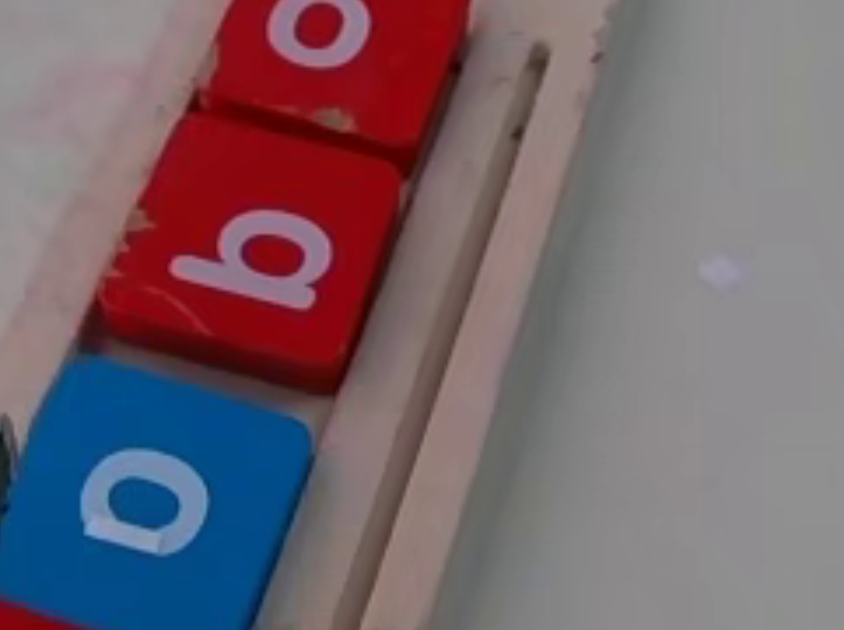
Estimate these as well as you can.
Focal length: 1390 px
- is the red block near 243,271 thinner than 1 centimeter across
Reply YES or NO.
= NO
